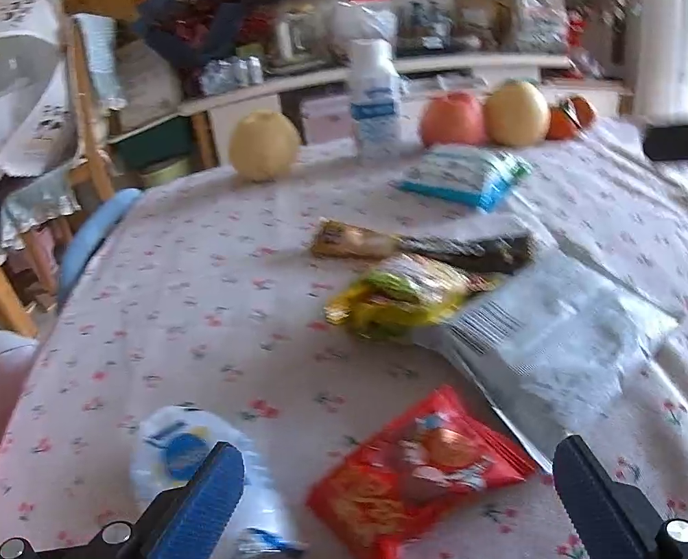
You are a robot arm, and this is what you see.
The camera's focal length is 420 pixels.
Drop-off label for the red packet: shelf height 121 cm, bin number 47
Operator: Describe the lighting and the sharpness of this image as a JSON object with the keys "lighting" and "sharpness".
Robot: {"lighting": "soft indoor light, brighter toward the right", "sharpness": "somewhat soft and blurry"}
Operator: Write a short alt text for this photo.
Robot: Assorted packets and round fruit lie on a table with a floral cloth, seen from between two dark gripper fingers.
Operator: distance camera the silvery white bag at <548, 342>
Robot: 17.3 cm
Operator: What's the distance between pixel <533, 60> and the silvery white bag at <548, 342>?
Robot: 158.9 cm
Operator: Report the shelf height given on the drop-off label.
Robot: 121 cm
Operator: What's the distance between the yellow-green packet at <404, 294> and the white-and-blue wrapper at <257, 505>?
Robot: 11.2 cm
Operator: Find the distance between the yellow-green packet at <404, 294> and the camera.
Robot: 19.2 cm
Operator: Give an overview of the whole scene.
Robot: A table covered with a pale cloth with small red flowers holds several shiny packets, a white bottle and some round fruit. Behind it is a cluttered counter, with a chair draped in cloth at the left. Two dark gripper tips reach in at the bottom of the view.
